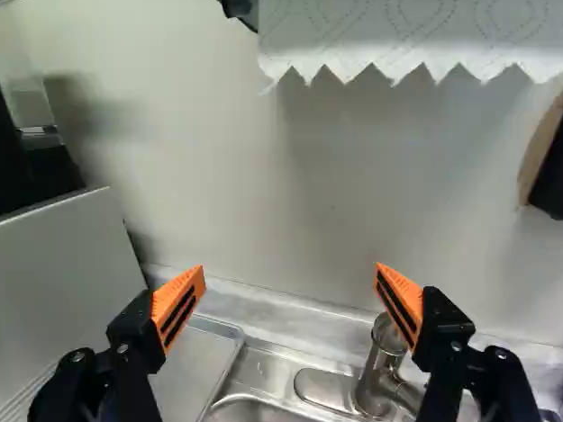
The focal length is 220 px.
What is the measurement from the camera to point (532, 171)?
251 millimetres

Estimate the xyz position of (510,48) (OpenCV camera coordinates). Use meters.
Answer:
(0.106, -0.076, 0.095)

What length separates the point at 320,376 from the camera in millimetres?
376

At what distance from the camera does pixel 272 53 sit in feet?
0.411

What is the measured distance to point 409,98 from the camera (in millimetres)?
263

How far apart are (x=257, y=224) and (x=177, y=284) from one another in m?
0.261

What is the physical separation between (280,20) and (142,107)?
1.174 ft

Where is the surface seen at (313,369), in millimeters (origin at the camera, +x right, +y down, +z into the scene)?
(59, 298, 389)

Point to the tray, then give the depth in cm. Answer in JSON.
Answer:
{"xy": [194, 356], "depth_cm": 42.2}

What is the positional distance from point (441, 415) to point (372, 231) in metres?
0.287

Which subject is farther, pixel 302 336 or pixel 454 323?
pixel 302 336

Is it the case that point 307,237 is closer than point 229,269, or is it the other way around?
point 307,237

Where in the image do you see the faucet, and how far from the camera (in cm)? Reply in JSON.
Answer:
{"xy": [381, 370], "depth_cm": 28.0}

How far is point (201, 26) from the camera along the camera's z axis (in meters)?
0.302

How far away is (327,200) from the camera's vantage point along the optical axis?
13.56 inches

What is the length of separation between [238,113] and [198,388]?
1.543 feet

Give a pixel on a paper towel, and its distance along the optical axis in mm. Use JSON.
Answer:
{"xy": [415, 31], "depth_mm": 105}

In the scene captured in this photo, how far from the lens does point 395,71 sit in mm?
110

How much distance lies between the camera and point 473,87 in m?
0.240

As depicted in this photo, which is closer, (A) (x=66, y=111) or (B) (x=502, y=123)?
(B) (x=502, y=123)
